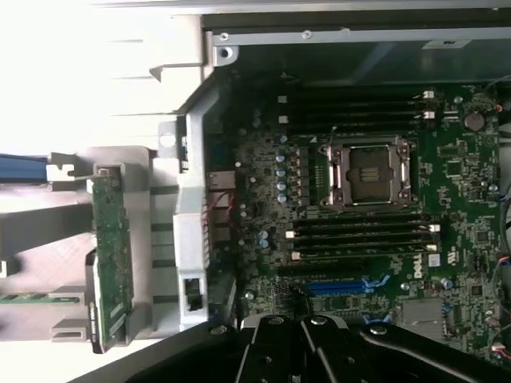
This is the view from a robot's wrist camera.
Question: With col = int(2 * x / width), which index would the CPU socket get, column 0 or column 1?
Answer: column 1

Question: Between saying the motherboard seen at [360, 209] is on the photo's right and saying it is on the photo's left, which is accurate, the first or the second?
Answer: the first

